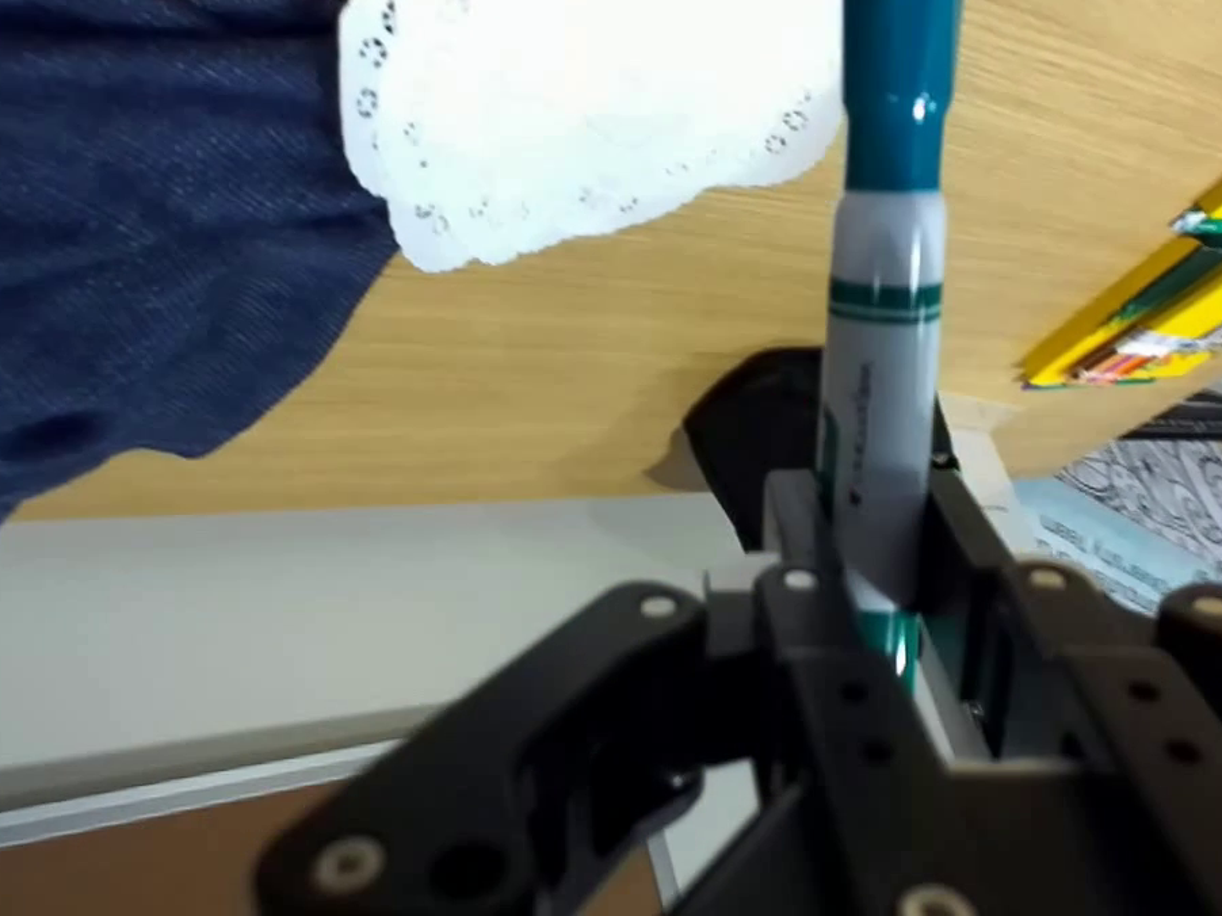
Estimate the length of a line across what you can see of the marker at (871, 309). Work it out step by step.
Physical size ≈ 1.6 cm
Edges: (829, 308), (939, 313)
Apparent size = sqrt((939 - 829)^2 + (313 - 308)^2) = 110 px
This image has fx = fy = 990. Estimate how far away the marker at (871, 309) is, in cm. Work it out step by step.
Depth = focal length * physical size / apparent size = 990 * 1.6 / 110 = 14.4 cm
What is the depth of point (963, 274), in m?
0.743
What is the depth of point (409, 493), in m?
0.804
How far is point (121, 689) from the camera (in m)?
0.664
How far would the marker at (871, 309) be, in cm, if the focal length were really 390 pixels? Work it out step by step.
Depth = focal length * physical size / apparent size = 390 * 1.6 / 110 = 5.7 cm
